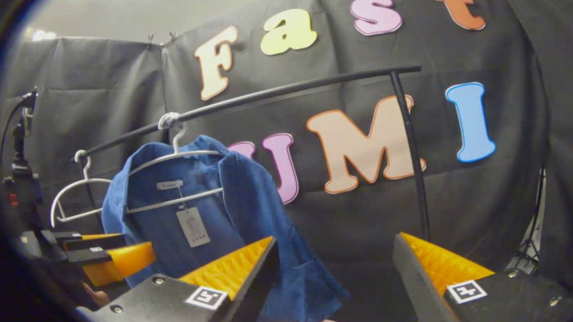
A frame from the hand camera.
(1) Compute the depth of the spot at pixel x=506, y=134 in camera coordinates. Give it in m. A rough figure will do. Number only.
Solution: 0.52
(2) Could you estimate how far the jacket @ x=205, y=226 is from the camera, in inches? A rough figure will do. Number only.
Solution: 18
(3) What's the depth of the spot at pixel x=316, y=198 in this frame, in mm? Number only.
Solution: 799
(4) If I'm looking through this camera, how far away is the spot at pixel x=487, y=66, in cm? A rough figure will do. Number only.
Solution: 53
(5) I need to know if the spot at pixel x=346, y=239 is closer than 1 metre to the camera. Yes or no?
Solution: Yes
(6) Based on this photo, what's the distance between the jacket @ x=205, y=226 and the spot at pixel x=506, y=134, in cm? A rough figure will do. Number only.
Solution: 102
